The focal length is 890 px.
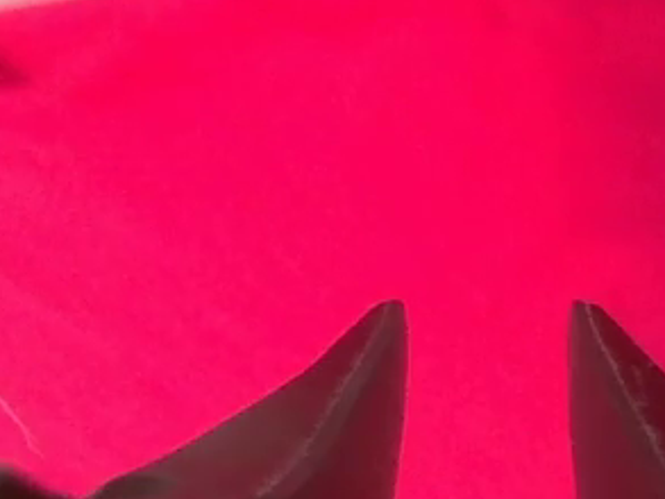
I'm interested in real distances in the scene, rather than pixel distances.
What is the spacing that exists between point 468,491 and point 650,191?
0.401 ft

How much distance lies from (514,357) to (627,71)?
3.70 inches

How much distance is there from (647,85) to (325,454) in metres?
0.167

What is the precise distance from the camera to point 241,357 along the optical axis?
0.327 meters

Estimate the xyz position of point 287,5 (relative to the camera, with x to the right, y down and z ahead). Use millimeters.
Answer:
(-13, -72, 266)

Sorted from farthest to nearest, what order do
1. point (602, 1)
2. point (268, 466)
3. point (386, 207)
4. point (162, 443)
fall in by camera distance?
1. point (162, 443)
2. point (386, 207)
3. point (602, 1)
4. point (268, 466)

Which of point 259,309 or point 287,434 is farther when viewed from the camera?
point 259,309

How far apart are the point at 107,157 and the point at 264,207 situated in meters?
0.067

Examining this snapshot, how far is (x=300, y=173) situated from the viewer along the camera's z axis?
28.7 centimetres

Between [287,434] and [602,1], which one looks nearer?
[287,434]

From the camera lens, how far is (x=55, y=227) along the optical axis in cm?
35.6

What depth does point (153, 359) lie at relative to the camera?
0.352 metres

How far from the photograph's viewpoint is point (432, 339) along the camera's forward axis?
0.917 feet

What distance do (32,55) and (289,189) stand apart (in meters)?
0.112

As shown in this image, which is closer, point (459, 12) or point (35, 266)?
point (459, 12)

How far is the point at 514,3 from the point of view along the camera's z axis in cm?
23.0

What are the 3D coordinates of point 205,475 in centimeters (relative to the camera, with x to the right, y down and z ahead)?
(-1.1, 2.0, 8.0)

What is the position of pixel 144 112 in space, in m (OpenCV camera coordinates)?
(-0.062, -0.047, 0.313)

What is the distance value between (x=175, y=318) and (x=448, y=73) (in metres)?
0.147

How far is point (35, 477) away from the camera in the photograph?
41.6cm

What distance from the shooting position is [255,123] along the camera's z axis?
0.949 ft

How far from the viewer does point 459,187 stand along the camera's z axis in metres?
0.256

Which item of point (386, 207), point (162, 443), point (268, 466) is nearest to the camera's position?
point (268, 466)
